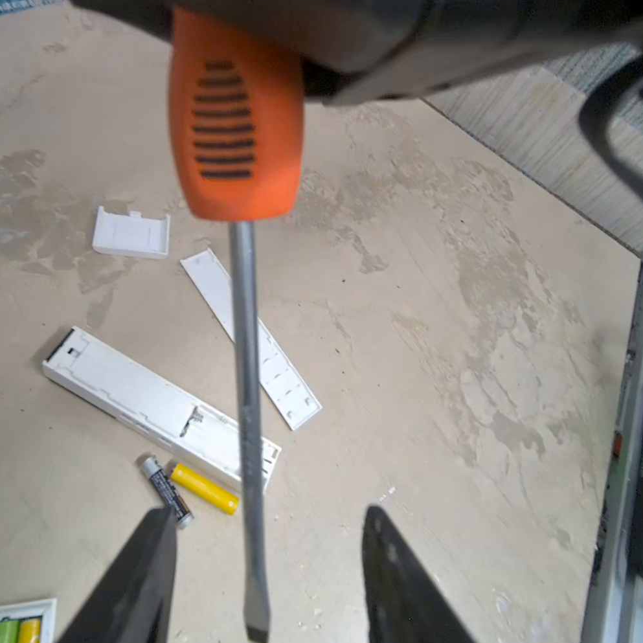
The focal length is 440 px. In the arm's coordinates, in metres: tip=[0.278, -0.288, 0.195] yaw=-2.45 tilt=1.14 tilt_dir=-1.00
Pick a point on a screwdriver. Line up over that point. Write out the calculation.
Screwdriver: pixel (234, 80)
Where the gripper would land: (258, 534)
Gap right in the picture ≈ -0.021 m
Gap up in the picture ≈ 0.045 m
Picture right, in the arm's axes = (cos(yaw), sin(yaw)) = (cos(-2.45), sin(-2.45)) = (-0.770, -0.638)
Picture up, in the arm's axes = (-sin(yaw), cos(yaw)) = (0.638, -0.770)
Move = gap right × picture right + gap up × picture up = -0.021 × (-0.770, -0.638) + 0.045 × (0.638, -0.770) = (0.045, -0.021) m
Goal = tip + move = (0.278, -0.288) + (0.045, -0.021) = (0.323, -0.309) m
Length of the move = √(0.045² + (-0.021)²) = 0.050 m
Lined up before moving (within 0.02 m)? 0.050 ≥ 0.02, so no
